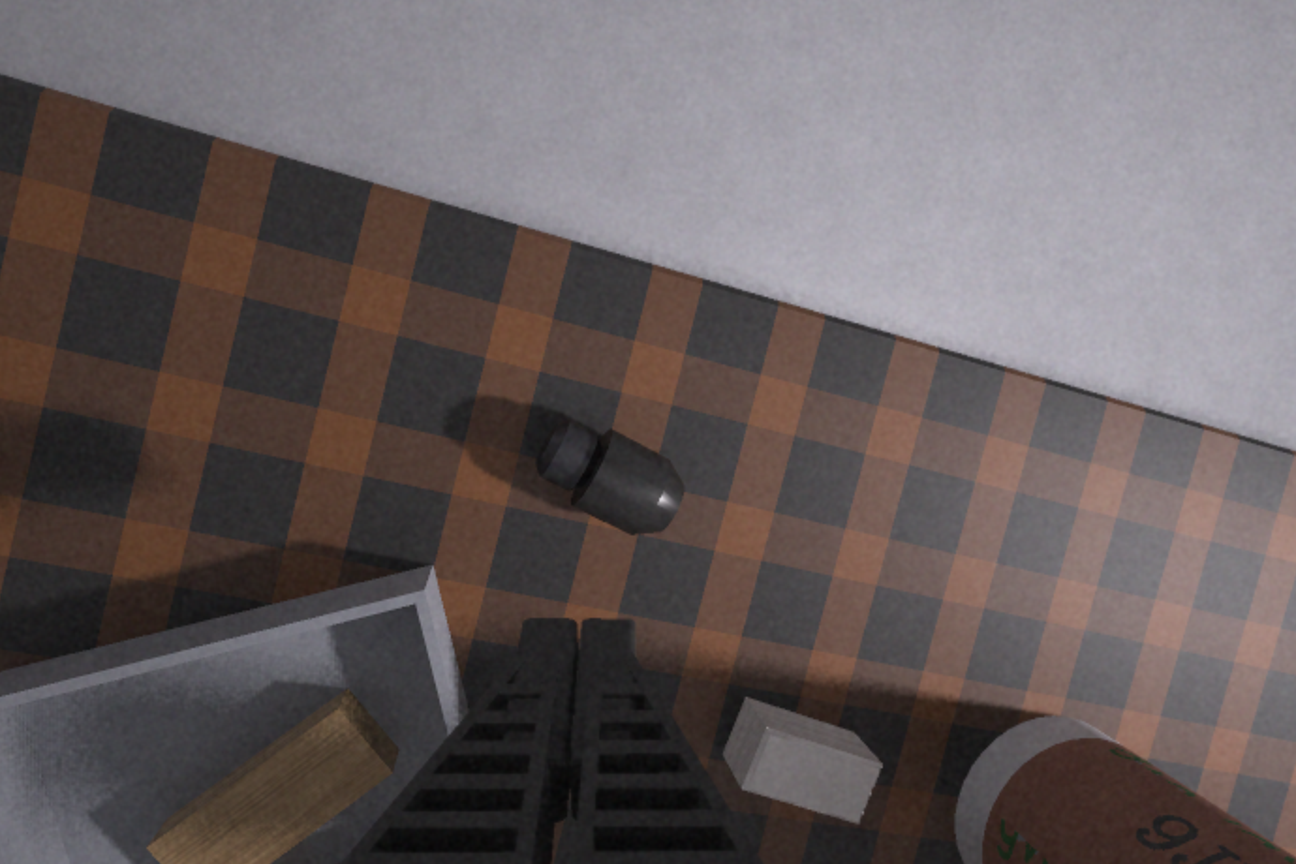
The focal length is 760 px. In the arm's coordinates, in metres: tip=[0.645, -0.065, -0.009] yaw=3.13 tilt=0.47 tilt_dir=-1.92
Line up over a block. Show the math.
Block: at (801, 761)
Going straight down, the gripper lands at: (555, 548)
Error right in the image ≈ 0.069 m
Error up in the image ≈ -0.059 m
Image right, in the arm's axes = (cos(yaw), sin(yaw)) = (cos(3.13), sin(3.13)) = (-1.000, 0.012)
Image up, in the arm's axes = (-sin(yaw), cos(yaw)) = (-0.012, -1.000)
Move = error right × image right + error up × image up = 0.069 × (-1.000, 0.012) + (-0.059) × (-0.012, -1.000) = (-0.068, 0.060) m
Goal = tip + move = (0.645, -0.065) + (-0.068, 0.060) = (0.577, -0.005) m
Length of the move = √((-0.068)² + 0.060²) = 0.091 m
Lined up before the move (within 0.02 m)? 0.091 ≥ 0.02, so no
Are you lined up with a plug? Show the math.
Plug: at (613, 478)
Going straight down, the gripper lands at: (555, 548)
Error right in the image ≈ 0.014 m
Error up in the image ≈ 0.024 m
Image right, in the arm's axes = (cos(yaw), sin(yaw)) = (cos(3.13), sin(3.13)) = (-1.000, 0.012)
Image up, in the arm's axes = (-sin(yaw), cos(yaw)) = (-0.012, -1.000)
Move = error right × image right + error up × image up = 0.014 × (-1.000, 0.012) + 0.024 × (-0.012, -1.000) = (-0.014, -0.024) m
Goal = tip + move = (0.645, -0.065) + (-0.014, -0.024) = (0.631, -0.089) m
Length of the move = √((-0.014)² + (-0.024)²) = 0.028 m
Lined up (within 0.02 m)? 0.028 ≥ 0.02, so no
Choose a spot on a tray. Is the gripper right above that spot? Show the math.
Tray: at (200, 722)
Going straight down, the gripper lands at: (555, 548)
Error right in the image ≈ -0.095 m
Error up in the image ≈ -0.043 m
Image right, in the arm's axes = (cos(yaw), sin(yaw)) = (cos(3.13), sin(3.13)) = (-1.000, 0.012)
Image up, in the arm's axes = (-sin(yaw), cos(yaw)) = (-0.012, -1.000)
Move = error right × image right + error up × image up = -0.095 × (-1.000, 0.012) + (-0.043) × (-0.012, -1.000) = (0.096, 0.042) m
Goal = tip + move = (0.645, -0.065) + (0.096, 0.042) = (0.741, -0.023) m
Length of the move = √(0.096² + 0.042²) = 0.105 m
Lined up (within 0.02 m)? 0.105 ≥ 0.02, so no
